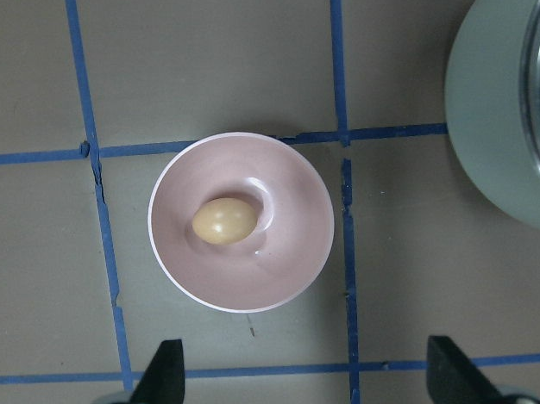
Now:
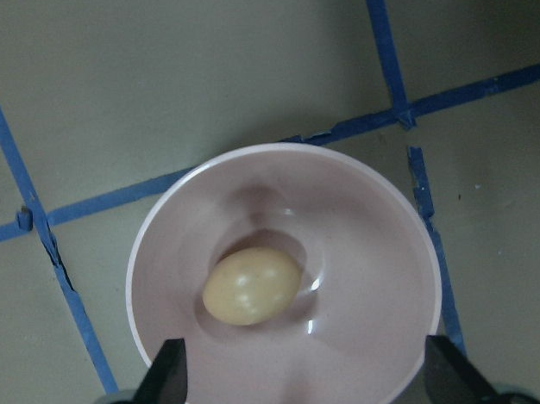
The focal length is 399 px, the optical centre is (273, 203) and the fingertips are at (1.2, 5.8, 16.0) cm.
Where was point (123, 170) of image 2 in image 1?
[157, 132]
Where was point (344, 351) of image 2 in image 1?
[271, 273]
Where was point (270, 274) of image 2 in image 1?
[237, 215]
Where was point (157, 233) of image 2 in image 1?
[173, 174]
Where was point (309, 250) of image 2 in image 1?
[265, 208]
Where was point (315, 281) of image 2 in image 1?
[264, 228]
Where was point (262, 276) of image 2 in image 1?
[232, 216]
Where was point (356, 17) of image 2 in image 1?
[325, 70]
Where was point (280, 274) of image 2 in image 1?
[244, 217]
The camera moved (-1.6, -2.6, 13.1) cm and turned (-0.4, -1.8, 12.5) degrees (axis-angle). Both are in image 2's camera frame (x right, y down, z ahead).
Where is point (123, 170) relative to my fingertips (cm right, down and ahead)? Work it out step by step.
Same point in image 1: (157, 132)
Lens distortion: small
Corrected for the turn = (157, 132) rotated by (0.4, 1.8, -12.5) degrees = (158, 155)
Parallax in x = 158 − 123 = 35 px
Pixels from centre = 158 − 273 = -115 px
Depth = (focal length × move right − pixels from centre × move ahead) ÷ parallax = (399 × (-1.6) − (-115) × 13.1) ÷ 35 = (-638.4 − (-1506.5)) ÷ 35 = 868.1 ÷ 35 = 24.8 cm
Right of the camera = (x − centre x) × depth ÷ focal length = (123 − 273) × 24.8 ÷ 399 = -9.3 cm
Down from the camera = (y − centre y) × depth ÷ focal length = (170 − 203) × 24.8 ÷ 399 = -2.1 cm
From the fingertips = (right, down, depth) − fingertips = (-9.3, -2.1, 24.8) − (1.2, 5.8, 16.0) = (-10.5, -7.9, 8.8) cm
Would the fingertips close on that exact spot? no
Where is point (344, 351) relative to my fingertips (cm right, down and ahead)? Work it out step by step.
Same point in image 1: (271, 273)
Lens distortion: small
Corrected for the turn = (271, 273) rotated by (0.4, 1.8, -12.5) degrees = (298, 268)
Parallax in y = 268 − 351 = -83 px
Pixels from centre = 268 − 203 = 65 px
Depth = (focal length × move down − pixels from centre × move ahead) ÷ parallax = (399 × (-2.6) − 65 × 13.1) ÷ (-83) = (-1037.4 − 851.5) ÷ (-83) = -1888.9 ÷ (-83) = 22.8 cm
Right of the camera = (x − centre x) × depth ÷ focal length = (344 − 273) × 22.8 ÷ 399 = 4.1 cm
Down from the camera = (y − centre y) × depth ÷ focal length = (351 − 203) × 22.8 ÷ 399 = 8.5 cm
From the fingertips = (right, down, depth) − fingertips = (4.1, 8.5, 22.8) − (1.2, 5.8, 16.0) = (2.9, 2.7, 6.8) cm
Would the fingertips close on that exact spot? no
